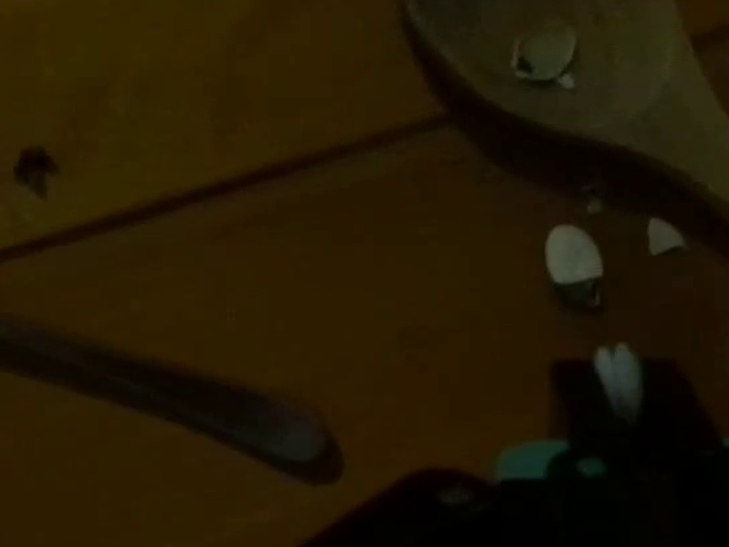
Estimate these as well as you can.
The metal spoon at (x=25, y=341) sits 8.7 in from the camera.
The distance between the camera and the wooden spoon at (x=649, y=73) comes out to 9.0 in.
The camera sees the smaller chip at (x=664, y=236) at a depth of 9.6 in.
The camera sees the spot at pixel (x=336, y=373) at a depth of 9.3 in.
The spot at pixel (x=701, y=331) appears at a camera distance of 9.7 in.
